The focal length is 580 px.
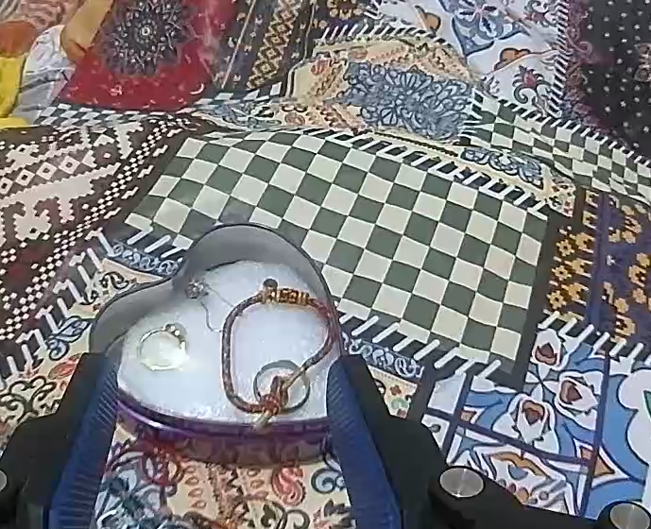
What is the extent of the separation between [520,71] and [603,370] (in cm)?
35.6

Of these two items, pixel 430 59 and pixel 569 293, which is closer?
pixel 569 293

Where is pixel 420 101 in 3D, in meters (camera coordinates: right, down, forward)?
(0.074, -0.120, 0.423)

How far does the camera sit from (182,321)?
0.762ft

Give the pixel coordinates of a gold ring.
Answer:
(162, 346)

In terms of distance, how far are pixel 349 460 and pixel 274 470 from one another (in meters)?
0.124

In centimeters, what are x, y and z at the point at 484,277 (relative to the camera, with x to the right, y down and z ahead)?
(7.9, 0.7, 28.3)

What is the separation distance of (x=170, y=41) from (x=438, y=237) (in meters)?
0.394

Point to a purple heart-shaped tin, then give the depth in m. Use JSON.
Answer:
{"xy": [233, 438], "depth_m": 0.201}

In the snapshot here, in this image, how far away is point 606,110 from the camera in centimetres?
51.2

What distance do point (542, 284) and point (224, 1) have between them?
1.437ft

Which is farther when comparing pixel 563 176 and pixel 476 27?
pixel 476 27

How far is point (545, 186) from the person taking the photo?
0.316 m

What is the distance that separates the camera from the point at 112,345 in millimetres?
216

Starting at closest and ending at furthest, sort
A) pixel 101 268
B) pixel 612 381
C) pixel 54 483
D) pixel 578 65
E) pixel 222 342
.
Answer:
pixel 54 483, pixel 222 342, pixel 612 381, pixel 101 268, pixel 578 65

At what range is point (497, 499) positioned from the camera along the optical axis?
79 millimetres

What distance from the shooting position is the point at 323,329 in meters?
0.235

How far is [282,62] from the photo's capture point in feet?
1.761

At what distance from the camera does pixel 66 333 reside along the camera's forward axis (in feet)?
0.821
